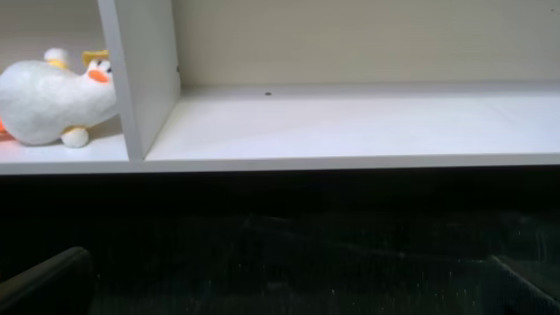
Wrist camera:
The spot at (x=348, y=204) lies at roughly 16 inches from the camera.
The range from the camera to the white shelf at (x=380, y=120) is 15 inches.
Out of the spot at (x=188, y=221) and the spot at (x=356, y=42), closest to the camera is the spot at (x=188, y=221).
